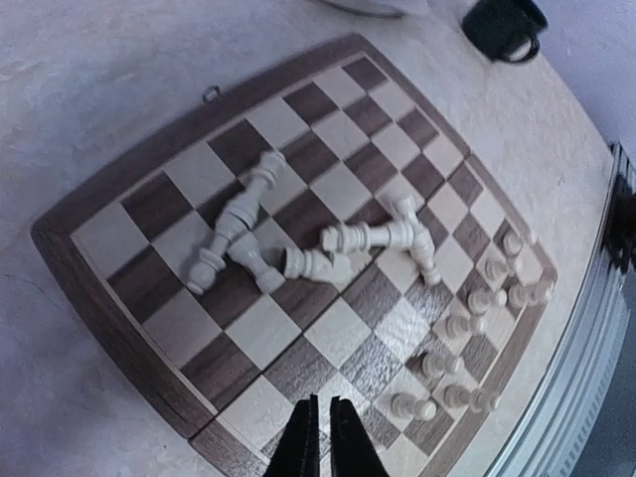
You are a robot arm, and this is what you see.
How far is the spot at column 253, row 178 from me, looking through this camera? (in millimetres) 195
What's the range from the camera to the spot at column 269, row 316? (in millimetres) 180
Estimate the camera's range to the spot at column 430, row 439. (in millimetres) 190
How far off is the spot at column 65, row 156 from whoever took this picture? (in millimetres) 185
